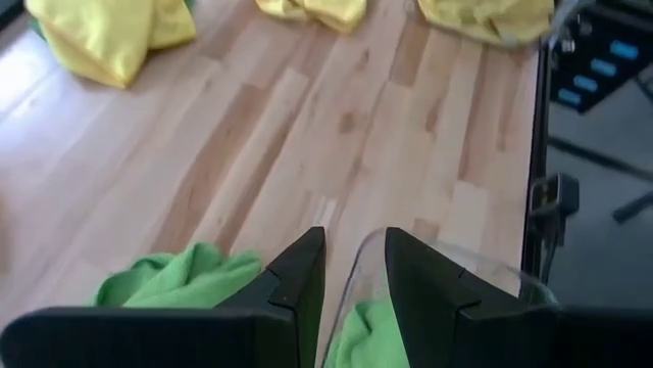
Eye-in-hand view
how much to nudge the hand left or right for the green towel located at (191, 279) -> left: 0.142 metres
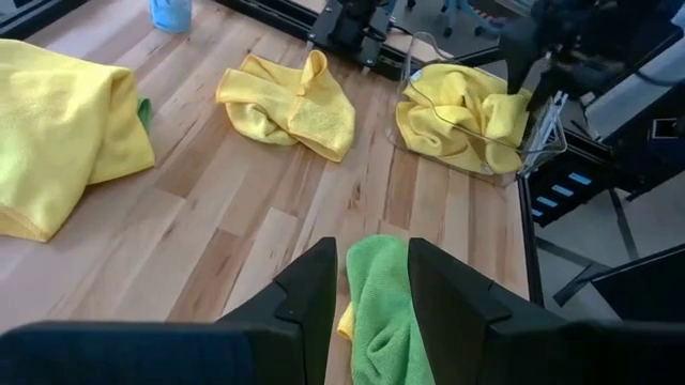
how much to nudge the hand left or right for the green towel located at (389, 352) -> right: 0.030 metres
